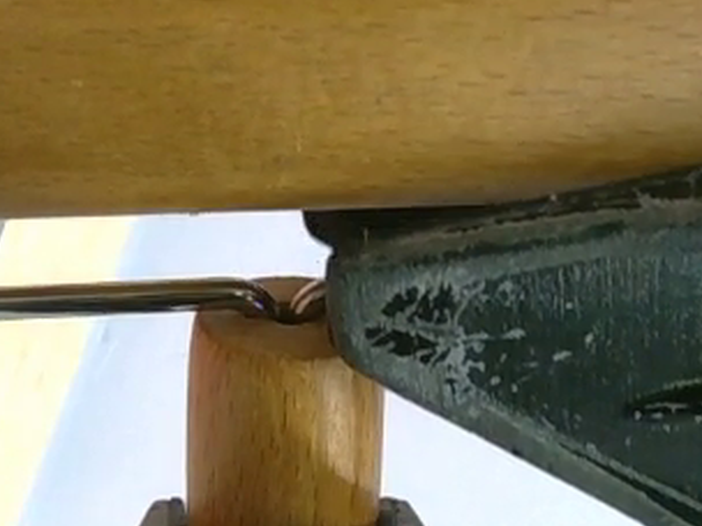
Operator: depth of the point at [352, 425]
In centimeters, please. Just the number.
Robot: 11.2
Operator: What distance separates the point at [266, 19] from the camera (centimeters)? Just the number.
Robot: 8.5
Operator: Camera-to-point at [15, 134] range (centimeters)? Just the number.
Robot: 8.3
